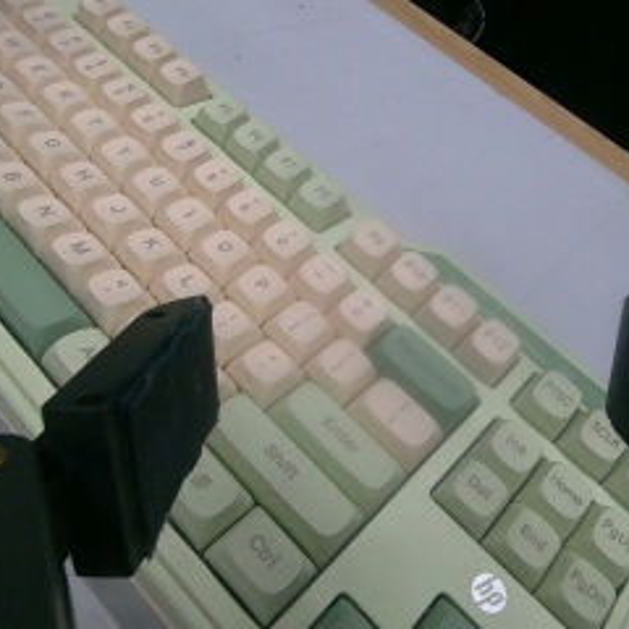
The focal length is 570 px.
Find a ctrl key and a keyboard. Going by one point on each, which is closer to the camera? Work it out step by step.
Ctrl key: pixel (255, 556), depth ≈ 13.6 cm
Keyboard: pixel (420, 491), depth ≈ 16.5 cm
Depths: 13.6 < 16.5
Closer to the camera: ctrl key
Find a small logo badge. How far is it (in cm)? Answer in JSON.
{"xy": [486, 588], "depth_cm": 15.3}
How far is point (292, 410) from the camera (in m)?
0.163
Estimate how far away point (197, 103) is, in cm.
24.2
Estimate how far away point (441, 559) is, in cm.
15.5
